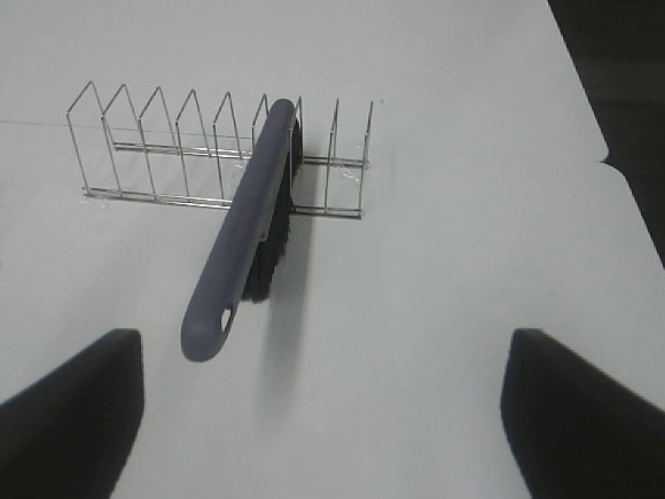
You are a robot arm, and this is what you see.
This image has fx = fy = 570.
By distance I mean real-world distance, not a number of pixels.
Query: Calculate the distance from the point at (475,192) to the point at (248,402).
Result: 33.5 cm.
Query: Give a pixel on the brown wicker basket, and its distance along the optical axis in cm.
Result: I can't spot any brown wicker basket.
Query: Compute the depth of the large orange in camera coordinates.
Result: I can't tell, because I don't see any large orange.
